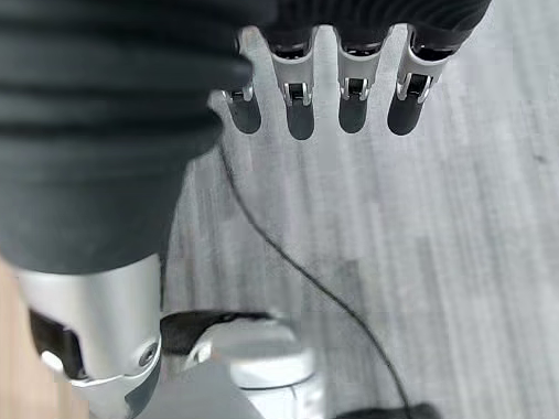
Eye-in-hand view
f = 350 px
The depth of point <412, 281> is 573 mm.
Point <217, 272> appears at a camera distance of 621 mm.
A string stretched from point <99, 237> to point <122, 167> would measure 13 mm.
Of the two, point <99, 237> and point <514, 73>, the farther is point <514, 73>.
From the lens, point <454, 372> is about 545 mm away.
